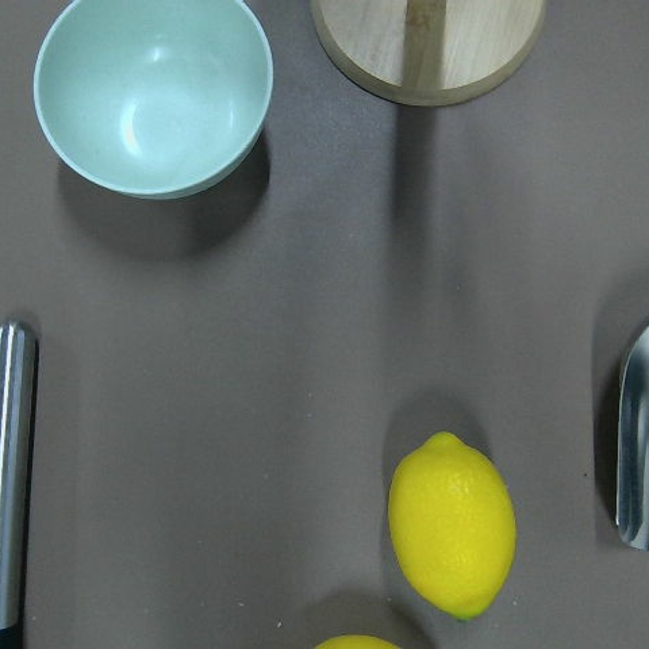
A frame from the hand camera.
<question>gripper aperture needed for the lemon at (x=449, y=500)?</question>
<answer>0.063 m</answer>
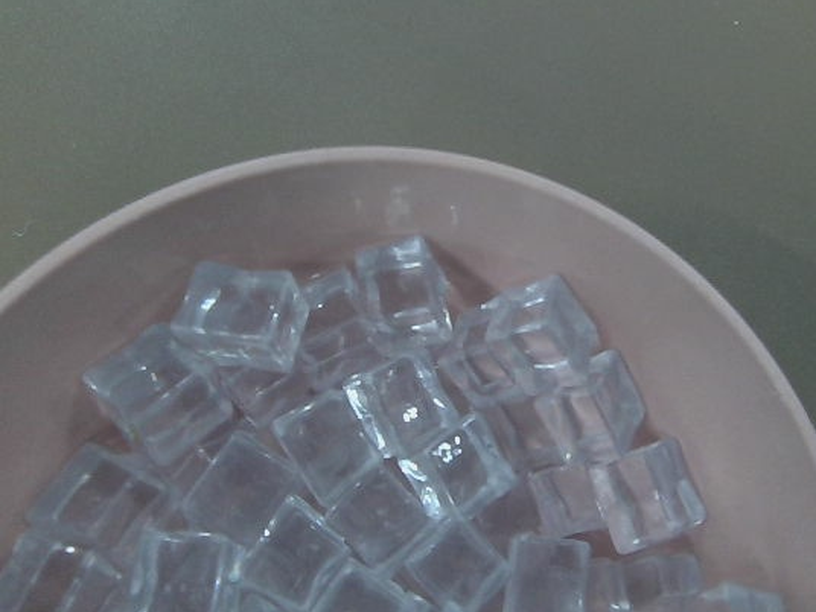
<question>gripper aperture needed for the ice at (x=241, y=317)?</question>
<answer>0.029 m</answer>
